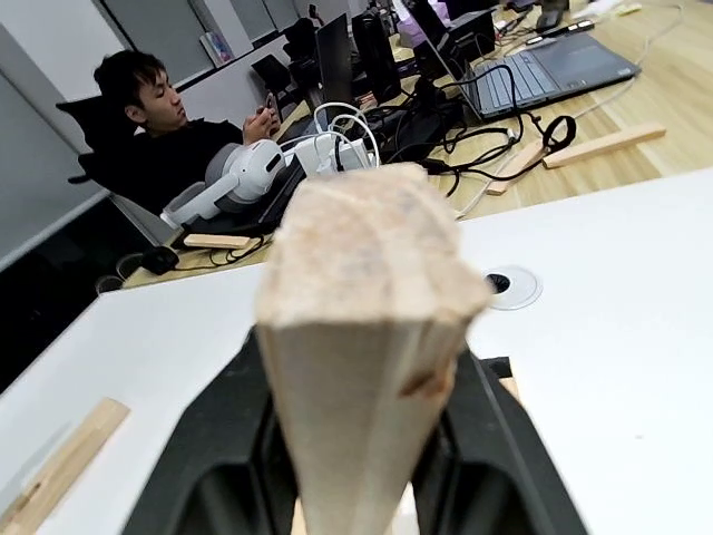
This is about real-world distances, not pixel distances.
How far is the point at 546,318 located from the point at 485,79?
0.654 m

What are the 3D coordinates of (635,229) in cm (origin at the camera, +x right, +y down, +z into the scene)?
(26.9, -5.6, 32.5)

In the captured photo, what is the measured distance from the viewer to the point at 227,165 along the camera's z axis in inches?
25.84

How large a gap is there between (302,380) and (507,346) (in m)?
0.270

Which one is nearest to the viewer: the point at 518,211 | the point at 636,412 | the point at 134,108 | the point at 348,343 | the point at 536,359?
the point at 348,343

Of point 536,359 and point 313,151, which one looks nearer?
point 536,359

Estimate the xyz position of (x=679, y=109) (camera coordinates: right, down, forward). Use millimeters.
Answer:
(434, -238, 447)

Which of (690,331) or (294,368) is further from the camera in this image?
(690,331)

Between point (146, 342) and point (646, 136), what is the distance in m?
0.710

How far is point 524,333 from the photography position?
0.942ft

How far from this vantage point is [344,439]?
61mm

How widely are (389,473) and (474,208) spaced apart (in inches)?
17.06

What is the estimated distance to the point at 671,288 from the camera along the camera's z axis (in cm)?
27.2

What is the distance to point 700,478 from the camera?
0.613ft

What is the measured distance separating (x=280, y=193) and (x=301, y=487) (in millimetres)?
646

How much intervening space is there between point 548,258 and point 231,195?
0.560 m

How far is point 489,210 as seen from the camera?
435 millimetres

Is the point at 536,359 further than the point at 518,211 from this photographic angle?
No

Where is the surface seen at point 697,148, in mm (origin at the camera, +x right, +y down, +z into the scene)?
(395, -160, 384)

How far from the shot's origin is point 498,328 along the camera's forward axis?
0.982 ft

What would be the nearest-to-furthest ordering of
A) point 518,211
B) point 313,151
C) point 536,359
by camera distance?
point 536,359
point 518,211
point 313,151

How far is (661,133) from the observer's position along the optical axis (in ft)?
1.378

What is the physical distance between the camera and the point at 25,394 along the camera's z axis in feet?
1.563
